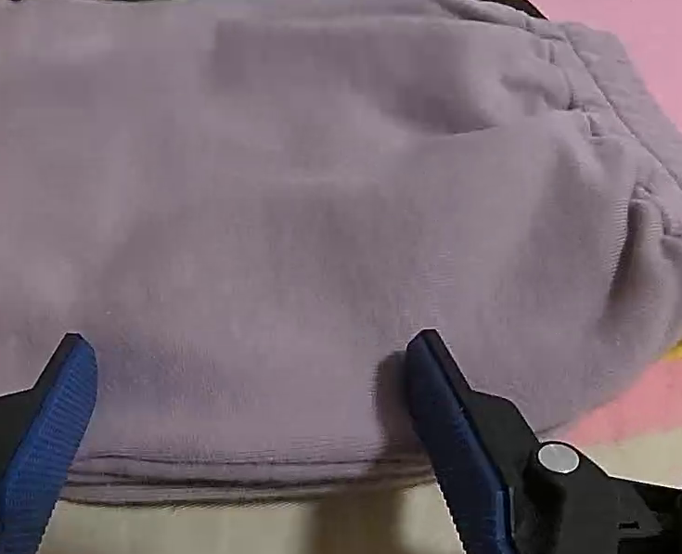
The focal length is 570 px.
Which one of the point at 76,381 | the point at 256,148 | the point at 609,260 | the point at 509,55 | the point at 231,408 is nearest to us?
the point at 76,381

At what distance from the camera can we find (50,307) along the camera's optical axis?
131 millimetres

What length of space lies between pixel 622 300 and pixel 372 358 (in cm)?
6.9

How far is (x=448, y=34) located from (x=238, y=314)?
0.14 meters

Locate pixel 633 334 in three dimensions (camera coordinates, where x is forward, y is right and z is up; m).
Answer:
(0.135, 0.076, -0.017)

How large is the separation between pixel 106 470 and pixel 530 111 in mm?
169

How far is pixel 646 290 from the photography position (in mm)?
137

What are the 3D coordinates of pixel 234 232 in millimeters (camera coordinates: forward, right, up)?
(147, -28, 11)

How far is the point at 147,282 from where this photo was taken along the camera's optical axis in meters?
0.14

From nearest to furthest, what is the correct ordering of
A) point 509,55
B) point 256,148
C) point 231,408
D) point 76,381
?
point 76,381 → point 231,408 → point 256,148 → point 509,55

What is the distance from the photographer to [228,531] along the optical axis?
114mm

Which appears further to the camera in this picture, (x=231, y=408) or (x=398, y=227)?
(x=398, y=227)

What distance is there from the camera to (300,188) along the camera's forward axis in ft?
0.51

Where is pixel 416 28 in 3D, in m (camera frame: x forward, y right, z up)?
(0.211, 0.032, 0.096)

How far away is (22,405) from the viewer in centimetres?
8.3

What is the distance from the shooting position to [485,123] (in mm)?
181

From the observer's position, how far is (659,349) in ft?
0.45

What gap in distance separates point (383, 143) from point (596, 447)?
0.11 m

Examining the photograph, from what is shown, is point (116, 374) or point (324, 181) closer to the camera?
point (116, 374)

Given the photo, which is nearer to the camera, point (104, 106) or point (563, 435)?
point (563, 435)

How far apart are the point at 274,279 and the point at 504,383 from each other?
60 millimetres

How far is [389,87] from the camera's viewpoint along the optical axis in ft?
0.65

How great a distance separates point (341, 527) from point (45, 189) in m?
0.13
